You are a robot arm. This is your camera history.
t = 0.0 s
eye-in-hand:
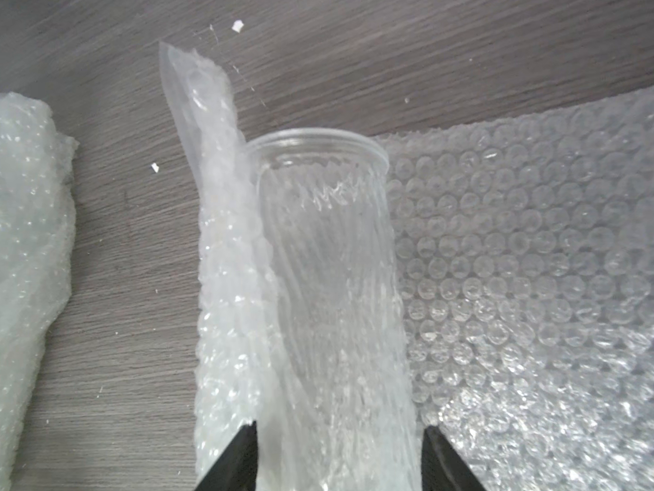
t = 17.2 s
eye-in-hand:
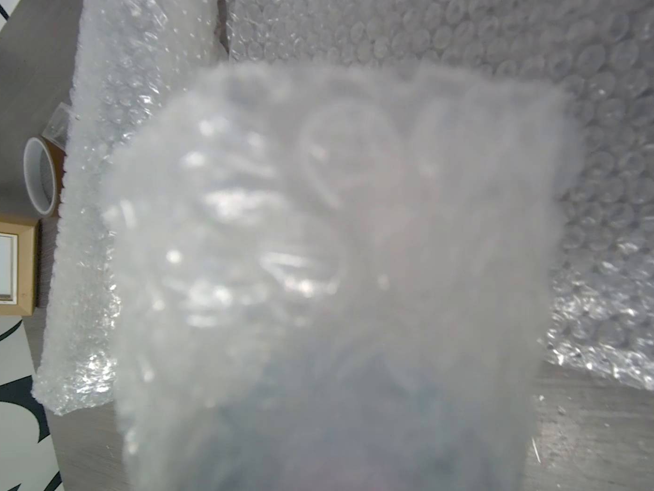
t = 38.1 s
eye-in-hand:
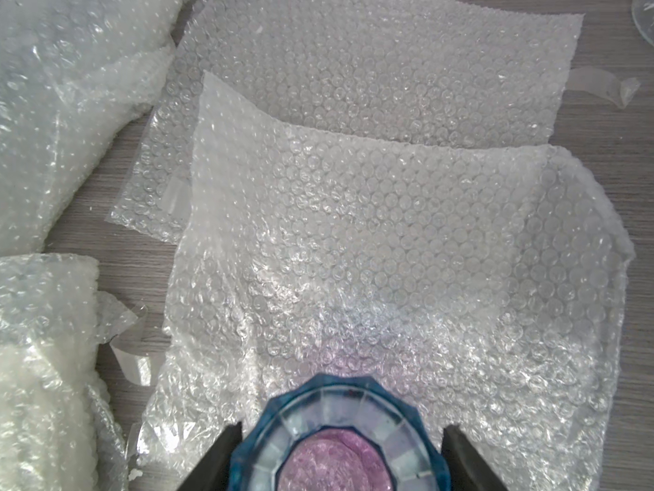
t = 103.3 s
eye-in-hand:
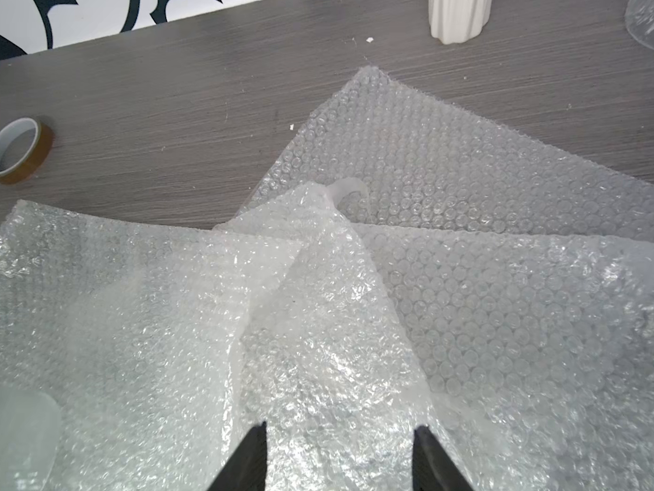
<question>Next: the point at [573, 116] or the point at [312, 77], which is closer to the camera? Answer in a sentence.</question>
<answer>Of the point at [573, 116] and the point at [312, 77], the camera is closer to the point at [573, 116].</answer>
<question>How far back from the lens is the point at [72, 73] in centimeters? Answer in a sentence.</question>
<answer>In camera coordinates, the point at [72, 73] has a depth of 51.2 centimetres.</answer>
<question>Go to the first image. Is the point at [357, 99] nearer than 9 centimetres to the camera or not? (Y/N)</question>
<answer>N</answer>
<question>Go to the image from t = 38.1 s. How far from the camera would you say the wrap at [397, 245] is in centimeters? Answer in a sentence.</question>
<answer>From where the picture was taken, the wrap at [397, 245] is about 22.3 centimetres away.</answer>
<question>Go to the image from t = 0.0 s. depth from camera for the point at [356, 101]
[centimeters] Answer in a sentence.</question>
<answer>The z-distance from the camera to the point at [356, 101] is 17.2 centimetres.</answer>
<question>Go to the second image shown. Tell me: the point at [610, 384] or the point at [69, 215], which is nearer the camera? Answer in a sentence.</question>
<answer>In the comparison between the point at [610, 384] and the point at [69, 215], the closer to the camera is the point at [610, 384].</answer>
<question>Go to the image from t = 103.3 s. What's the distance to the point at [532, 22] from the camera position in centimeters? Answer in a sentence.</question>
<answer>Measured from the camera, the point at [532, 22] is 29.8 centimetres away.</answer>
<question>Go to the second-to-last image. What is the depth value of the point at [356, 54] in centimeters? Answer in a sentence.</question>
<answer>The point at [356, 54] sits 26.3 centimetres from the camera.</answer>
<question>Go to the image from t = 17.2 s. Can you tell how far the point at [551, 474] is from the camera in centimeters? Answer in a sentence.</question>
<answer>The z-distance from the camera to the point at [551, 474] is 14.6 centimetres.</answer>
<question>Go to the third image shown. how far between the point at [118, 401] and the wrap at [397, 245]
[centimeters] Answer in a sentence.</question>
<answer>The point at [118, 401] and the wrap at [397, 245] sit about 23.3 centimetres from each other.</answer>
